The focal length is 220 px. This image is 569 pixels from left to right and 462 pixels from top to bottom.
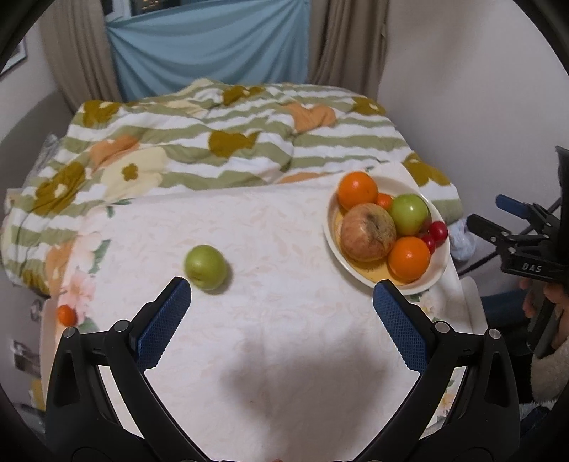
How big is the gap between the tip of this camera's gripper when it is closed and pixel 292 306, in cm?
13.3

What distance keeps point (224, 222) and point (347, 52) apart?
1329 mm

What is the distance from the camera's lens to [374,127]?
80.0 centimetres

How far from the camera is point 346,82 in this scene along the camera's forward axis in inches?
47.37

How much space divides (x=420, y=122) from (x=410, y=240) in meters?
0.90

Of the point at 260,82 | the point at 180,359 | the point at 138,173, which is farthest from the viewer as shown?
the point at 260,82

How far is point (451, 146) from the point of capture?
0.66m

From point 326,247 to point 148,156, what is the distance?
2.193 feet

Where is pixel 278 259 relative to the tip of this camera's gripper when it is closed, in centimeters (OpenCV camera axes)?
(-0.5, 1.9, 14.9)

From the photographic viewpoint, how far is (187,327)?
22.0 centimetres

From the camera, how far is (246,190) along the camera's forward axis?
0.35 metres

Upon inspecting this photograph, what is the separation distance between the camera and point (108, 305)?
0.724ft

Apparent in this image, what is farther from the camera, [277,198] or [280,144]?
[280,144]

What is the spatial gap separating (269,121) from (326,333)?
69.8 centimetres

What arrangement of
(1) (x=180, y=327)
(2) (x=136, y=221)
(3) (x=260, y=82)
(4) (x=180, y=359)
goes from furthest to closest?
(3) (x=260, y=82), (2) (x=136, y=221), (1) (x=180, y=327), (4) (x=180, y=359)

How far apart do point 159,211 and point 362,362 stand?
36.5 centimetres

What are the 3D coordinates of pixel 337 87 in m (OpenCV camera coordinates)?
(0.324, -0.779, 1.117)

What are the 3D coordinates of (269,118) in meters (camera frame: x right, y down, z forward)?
(-0.052, -0.366, 0.750)

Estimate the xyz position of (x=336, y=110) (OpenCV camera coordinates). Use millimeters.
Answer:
(234, -465, 852)

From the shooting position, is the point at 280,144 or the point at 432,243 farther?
the point at 280,144

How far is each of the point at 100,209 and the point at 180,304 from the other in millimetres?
386

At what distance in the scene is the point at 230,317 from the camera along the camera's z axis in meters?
0.23

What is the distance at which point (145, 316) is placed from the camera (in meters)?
0.07

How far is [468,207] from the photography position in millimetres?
619

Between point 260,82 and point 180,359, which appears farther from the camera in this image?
point 260,82

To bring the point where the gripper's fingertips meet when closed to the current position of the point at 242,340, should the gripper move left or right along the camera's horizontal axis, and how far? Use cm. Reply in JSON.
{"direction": "left", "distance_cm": 4.6}

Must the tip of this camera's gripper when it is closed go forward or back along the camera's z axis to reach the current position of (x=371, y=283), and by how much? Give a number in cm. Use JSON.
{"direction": "forward", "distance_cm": 9.4}
